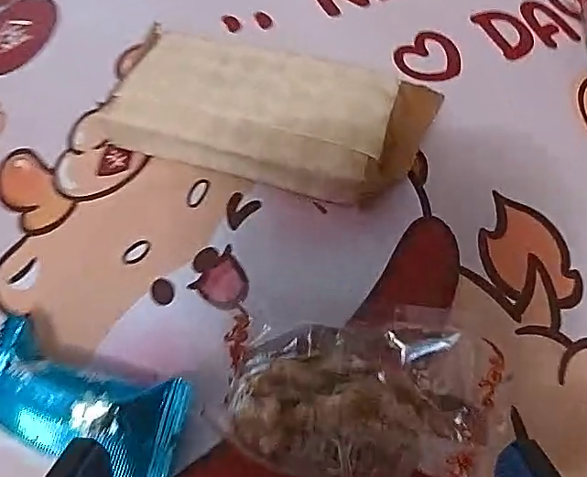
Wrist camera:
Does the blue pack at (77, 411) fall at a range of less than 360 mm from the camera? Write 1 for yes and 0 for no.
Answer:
1
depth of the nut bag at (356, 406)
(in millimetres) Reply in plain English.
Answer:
The estimated depth of the nut bag at (356, 406) from the camera is 144 mm.
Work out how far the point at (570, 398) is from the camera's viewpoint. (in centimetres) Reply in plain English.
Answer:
The distance between the lens and the point at (570, 398) is 16.4 cm.
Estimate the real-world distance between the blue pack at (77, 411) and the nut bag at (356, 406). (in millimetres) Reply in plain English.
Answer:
The actual distance between the blue pack at (77, 411) and the nut bag at (356, 406) is close to 85 mm.
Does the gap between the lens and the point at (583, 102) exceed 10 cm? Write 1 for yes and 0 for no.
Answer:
1
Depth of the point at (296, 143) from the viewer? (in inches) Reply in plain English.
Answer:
Along the camera's viewing axis, the point at (296, 143) is 7.8 in out.
